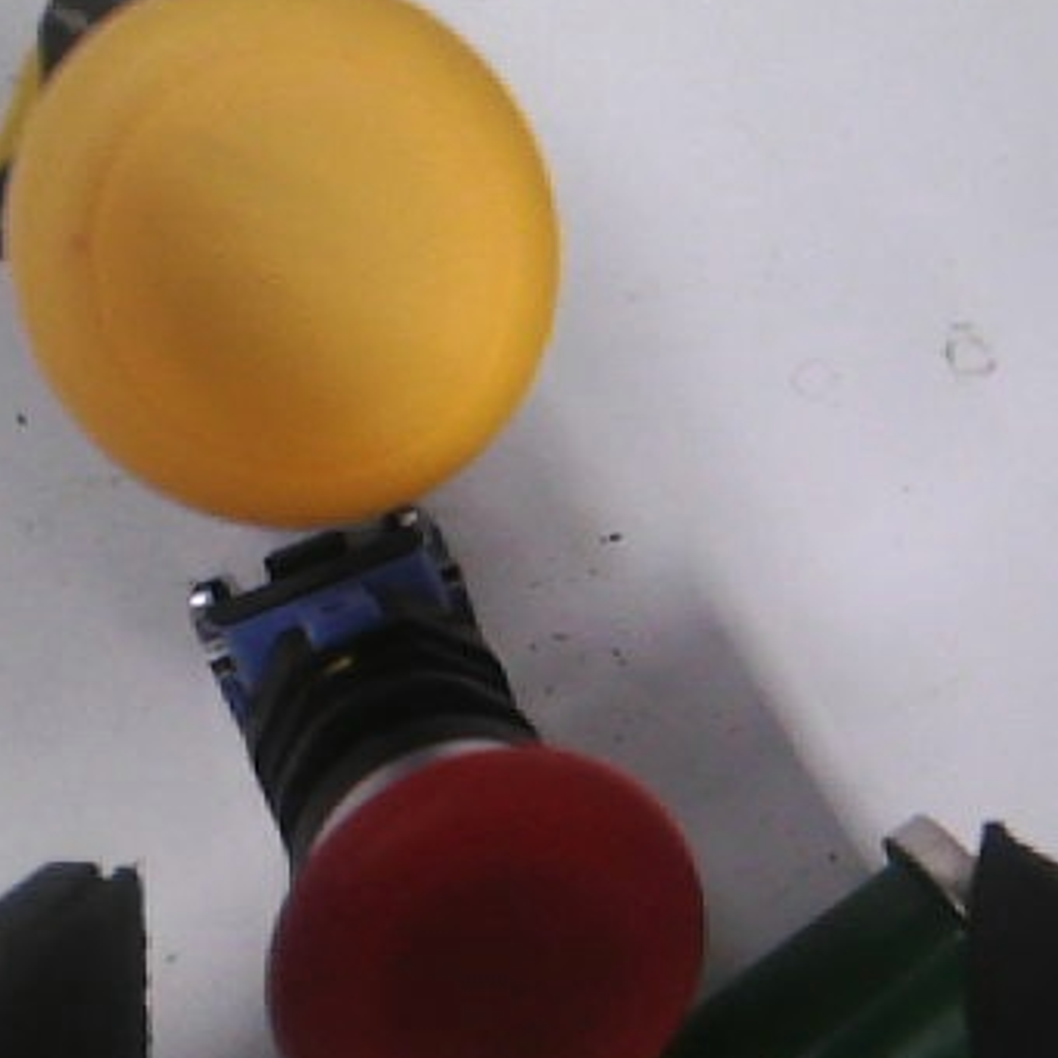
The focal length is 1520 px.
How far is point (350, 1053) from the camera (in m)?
0.127
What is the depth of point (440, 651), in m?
0.157
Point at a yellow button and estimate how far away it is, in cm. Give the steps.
Pixel: (287, 238)
Opposite edges: (29, 333), (539, 162)
Span in the image = sqrt((539 - 29)^2 + (333 - 162)^2) = 538 px
Actual span ≈ 3.8 cm
Depth = focal length * actual span / span in the image = 1520 * 3.8 / 538 = 10.7 cm
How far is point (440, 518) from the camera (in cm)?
19.4
